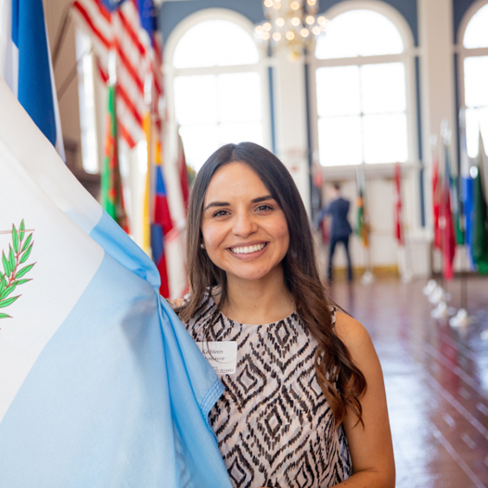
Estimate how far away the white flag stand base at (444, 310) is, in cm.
850.8
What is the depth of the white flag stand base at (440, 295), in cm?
982.0
